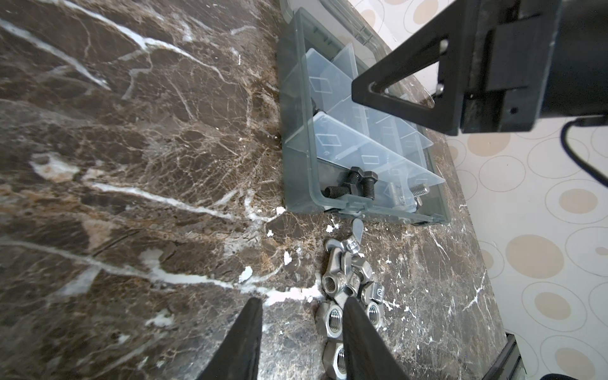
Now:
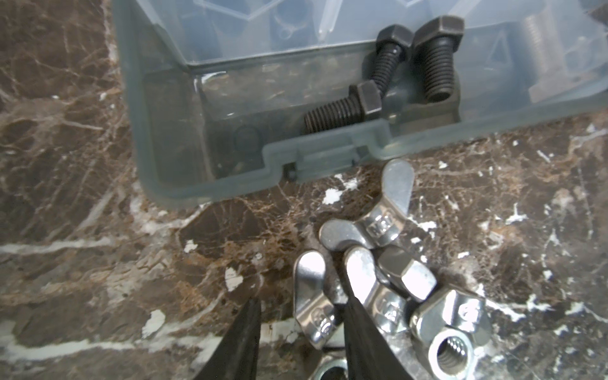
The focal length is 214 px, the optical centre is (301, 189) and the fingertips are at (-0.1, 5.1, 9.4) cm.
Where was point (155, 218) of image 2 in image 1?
[255, 212]
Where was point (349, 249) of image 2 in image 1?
[344, 252]
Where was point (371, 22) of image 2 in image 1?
[350, 162]
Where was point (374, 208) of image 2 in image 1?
[350, 237]
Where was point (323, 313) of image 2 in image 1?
[342, 276]
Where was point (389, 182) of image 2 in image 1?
[355, 228]
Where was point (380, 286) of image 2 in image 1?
[353, 272]
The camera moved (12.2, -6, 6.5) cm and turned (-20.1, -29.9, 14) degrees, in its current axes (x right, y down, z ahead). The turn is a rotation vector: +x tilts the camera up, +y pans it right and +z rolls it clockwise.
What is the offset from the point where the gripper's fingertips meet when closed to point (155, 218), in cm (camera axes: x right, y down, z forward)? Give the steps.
In image 1: (255, 212)
Lens distortion: small
Without the rotation = (255, 212) rotated by (20.1, 29.9, -14) degrees = (367, 131)
Disparity in x = 367 − 155 = 212 px
Pixels from centre = 367 − 301 = 66 px
Depth = (focal length × move right − pixels from centre × move ahead) / disparity = (214 × 12.2 − 66 × 6.5) / 212 = (2610.8 − 429) / 212 = 2181.8 / 212 = 10.3 cm
Right of the camera = (x − centre x) × depth / focal length = (155 − 301) × 10.3 / 214 = -7.0 cm
Down from the camera = (y − centre y) × depth / focal length = (218 − 189) × 10.3 / 214 = 1.4 cm
Offset = (right, down, depth) − fingertips = (-7.0, 1.4, 10.3) − (-0.1, 5.1, 9.4) = (-6.9, -3.7, 0.9) cm
Would the fingertips close on that exact spot? no
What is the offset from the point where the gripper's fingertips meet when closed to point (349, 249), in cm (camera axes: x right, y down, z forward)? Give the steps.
In image 1: (344, 252)
Lens distortion: small
Without the rotation = (344, 252) rotated by (20.1, 29.9, -14) degrees = (493, 149)
Disparity in x = 493 − 349 = 144 px
Pixels from centre = 493 − 301 = 192 px
Depth = (focal length × move right − pixels from centre × move ahead) / disparity = (214 × 12.2 − 192 × 6.5) / 144 = (2610.8 − 1248) / 144 = 1362.8 / 144 = 9.5 cm
Right of the camera = (x − centre x) × depth / focal length = (349 − 301) × 9.5 / 214 = 2.1 cm
Down from the camera = (y − centre y) × depth / focal length = (249 − 189) × 9.5 / 214 = 2.7 cm
Offset = (right, down, depth) − fingertips = (2.1, 2.7, 9.5) − (-0.1, 5.1, 9.4) = (2.2, -2.4, 0.1) cm
Would the fingertips close on that exact spot? no
